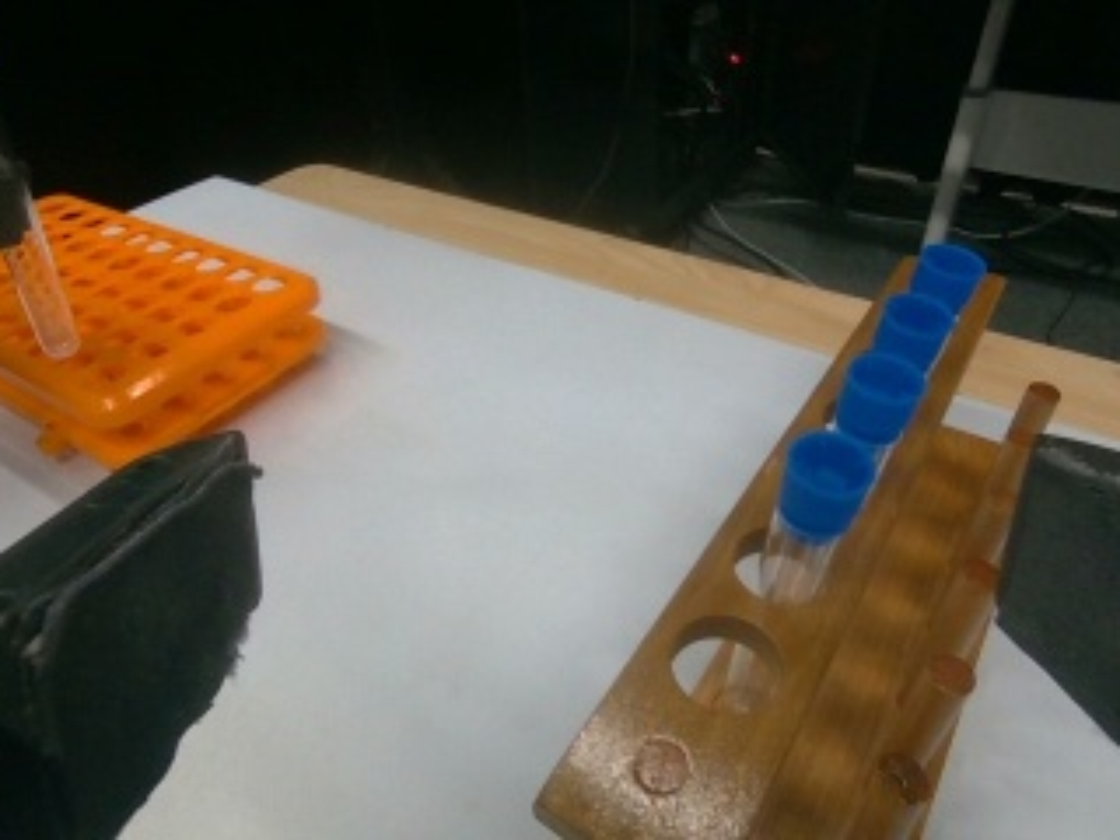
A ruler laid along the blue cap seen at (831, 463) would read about 2.1 cm.
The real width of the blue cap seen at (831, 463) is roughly 1.4 cm.
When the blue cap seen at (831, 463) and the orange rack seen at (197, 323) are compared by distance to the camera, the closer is the blue cap.
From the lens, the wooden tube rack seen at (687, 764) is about 13.9 cm away.
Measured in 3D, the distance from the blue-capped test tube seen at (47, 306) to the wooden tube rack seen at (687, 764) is 27.8 cm.
